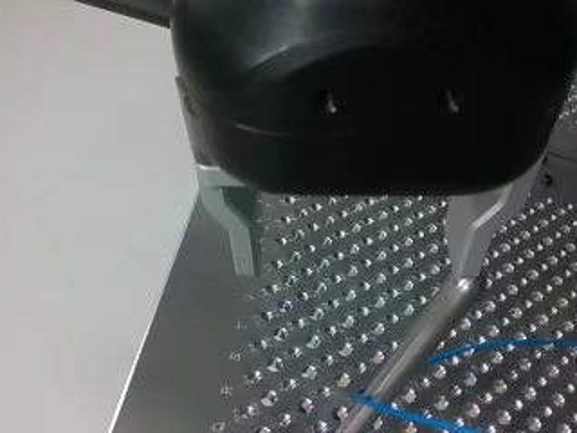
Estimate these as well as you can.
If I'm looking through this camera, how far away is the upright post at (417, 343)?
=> 7.7 inches, roughly.
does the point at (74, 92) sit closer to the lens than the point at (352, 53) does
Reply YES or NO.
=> NO.
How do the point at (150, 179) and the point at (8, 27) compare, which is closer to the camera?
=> The point at (150, 179), by the look of it.
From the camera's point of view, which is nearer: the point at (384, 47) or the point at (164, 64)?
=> The point at (384, 47) is the nearer one.
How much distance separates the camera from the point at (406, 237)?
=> The point at (406, 237) sits about 15.7 inches away.
